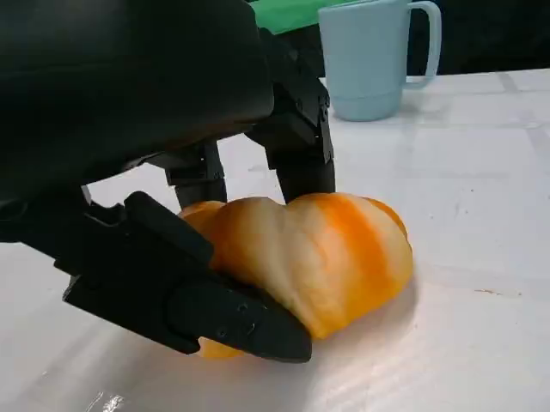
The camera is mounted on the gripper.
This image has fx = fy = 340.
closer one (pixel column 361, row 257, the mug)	pixel column 361, row 257
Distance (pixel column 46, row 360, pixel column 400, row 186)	8 inches
